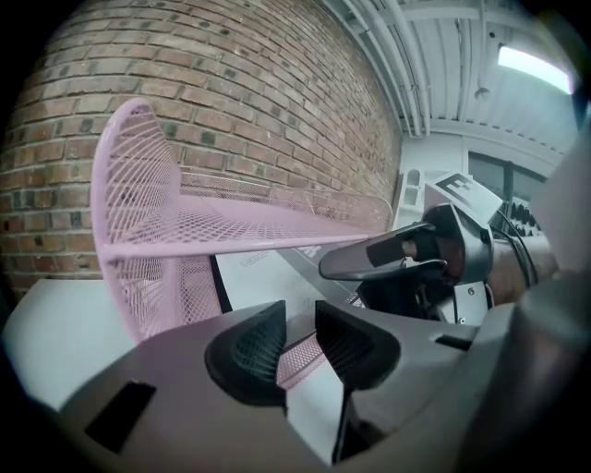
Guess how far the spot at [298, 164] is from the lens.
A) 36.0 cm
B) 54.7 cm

B)

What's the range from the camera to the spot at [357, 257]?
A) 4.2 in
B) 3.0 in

A)

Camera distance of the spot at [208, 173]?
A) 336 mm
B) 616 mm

A)

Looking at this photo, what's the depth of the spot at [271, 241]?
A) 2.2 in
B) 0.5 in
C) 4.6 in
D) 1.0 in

A)

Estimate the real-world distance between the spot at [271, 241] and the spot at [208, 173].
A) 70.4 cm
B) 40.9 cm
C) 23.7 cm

B)

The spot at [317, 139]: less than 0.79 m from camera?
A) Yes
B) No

A)

